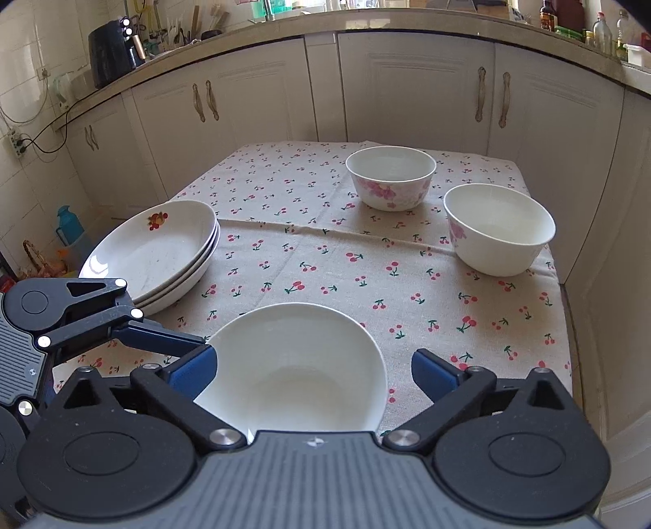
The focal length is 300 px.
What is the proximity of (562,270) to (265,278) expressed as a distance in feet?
3.162

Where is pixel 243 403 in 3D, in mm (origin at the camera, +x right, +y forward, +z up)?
(-42, 163, -72)

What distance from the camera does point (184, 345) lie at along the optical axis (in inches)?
6.32

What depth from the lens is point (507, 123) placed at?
554mm

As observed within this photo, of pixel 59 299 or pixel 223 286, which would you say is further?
pixel 223 286

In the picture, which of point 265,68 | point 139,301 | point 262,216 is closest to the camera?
point 139,301

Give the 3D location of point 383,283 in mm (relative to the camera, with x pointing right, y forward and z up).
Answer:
(60, 267, -3)

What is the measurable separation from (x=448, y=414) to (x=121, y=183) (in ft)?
5.428

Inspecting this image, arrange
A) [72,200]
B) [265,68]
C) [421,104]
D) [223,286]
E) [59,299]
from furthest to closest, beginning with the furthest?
[72,200] > [265,68] > [421,104] > [223,286] > [59,299]

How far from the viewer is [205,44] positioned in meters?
0.625

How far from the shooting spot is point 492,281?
0.245m

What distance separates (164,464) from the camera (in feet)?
0.138

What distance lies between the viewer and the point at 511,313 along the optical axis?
0.706 feet

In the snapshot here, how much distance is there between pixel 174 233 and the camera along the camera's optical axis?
347 mm

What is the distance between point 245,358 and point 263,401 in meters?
0.028

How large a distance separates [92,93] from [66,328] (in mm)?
1487

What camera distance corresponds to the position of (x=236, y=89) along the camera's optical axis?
0.756m

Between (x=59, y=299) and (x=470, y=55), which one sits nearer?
(x=59, y=299)

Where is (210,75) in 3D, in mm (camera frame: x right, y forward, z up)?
(-326, 738, 630)

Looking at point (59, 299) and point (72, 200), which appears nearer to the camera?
point (59, 299)

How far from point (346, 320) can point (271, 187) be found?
33.3cm

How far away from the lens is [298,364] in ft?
0.567

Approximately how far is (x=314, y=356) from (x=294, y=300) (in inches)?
3.91
